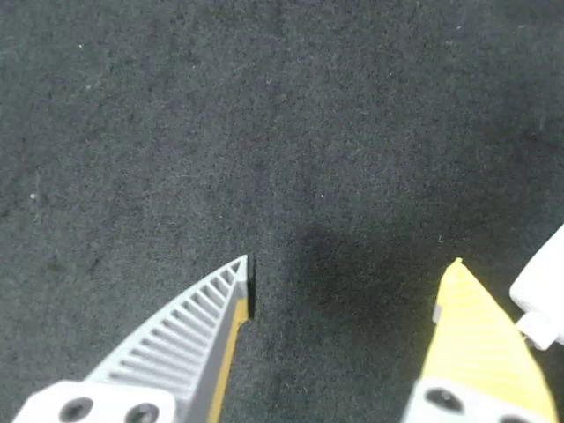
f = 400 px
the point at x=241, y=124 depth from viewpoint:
157 mm
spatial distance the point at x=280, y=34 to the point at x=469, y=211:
99 mm
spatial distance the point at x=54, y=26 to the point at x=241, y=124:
87 mm
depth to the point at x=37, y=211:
161 mm
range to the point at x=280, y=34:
157 mm
